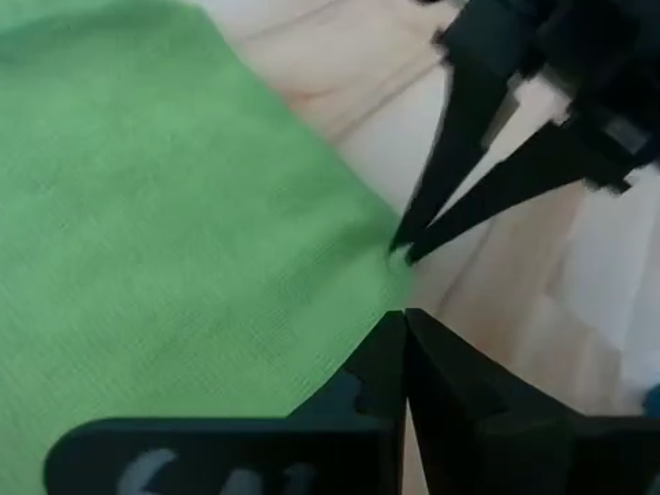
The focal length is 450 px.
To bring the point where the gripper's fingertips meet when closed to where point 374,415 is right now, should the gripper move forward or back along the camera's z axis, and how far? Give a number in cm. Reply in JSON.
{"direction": "back", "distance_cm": 5.1}

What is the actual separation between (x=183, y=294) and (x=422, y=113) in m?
0.154

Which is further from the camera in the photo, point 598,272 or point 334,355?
point 598,272

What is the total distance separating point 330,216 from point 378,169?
0.038 metres

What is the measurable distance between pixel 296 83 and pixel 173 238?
0.105m

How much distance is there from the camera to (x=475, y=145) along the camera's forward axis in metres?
0.143

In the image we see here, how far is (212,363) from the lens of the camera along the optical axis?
0.449 ft

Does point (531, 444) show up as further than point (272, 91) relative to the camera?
No

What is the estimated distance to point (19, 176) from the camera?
0.504 ft

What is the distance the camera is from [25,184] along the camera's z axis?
0.153 metres

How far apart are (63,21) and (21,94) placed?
46 mm

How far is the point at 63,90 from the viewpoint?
0.178 meters

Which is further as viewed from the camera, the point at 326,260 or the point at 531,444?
the point at 326,260

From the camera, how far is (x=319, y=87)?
22.0cm

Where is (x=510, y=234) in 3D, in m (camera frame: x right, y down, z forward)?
(0.084, -0.006, 0.200)

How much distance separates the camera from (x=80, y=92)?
179 millimetres

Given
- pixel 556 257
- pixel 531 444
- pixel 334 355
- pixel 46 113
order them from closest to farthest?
1. pixel 531 444
2. pixel 334 355
3. pixel 46 113
4. pixel 556 257

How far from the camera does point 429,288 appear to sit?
0.172 m

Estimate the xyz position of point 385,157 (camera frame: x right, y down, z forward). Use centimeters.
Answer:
(2.6, -4.2, 20.6)

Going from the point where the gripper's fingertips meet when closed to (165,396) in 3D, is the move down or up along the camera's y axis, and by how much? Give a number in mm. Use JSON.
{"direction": "down", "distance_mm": 22}

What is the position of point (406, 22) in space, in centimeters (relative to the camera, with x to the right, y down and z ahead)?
(4.8, -14.1, 27.6)

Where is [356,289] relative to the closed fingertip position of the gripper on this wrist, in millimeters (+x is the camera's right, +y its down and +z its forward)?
(-8, -5, 55)

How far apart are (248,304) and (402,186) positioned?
9.0 centimetres

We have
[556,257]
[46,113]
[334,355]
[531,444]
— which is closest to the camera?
[531,444]

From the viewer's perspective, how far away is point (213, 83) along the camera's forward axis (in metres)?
0.202

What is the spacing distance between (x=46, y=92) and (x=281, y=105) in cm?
9.1

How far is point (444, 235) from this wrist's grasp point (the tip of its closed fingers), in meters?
0.062
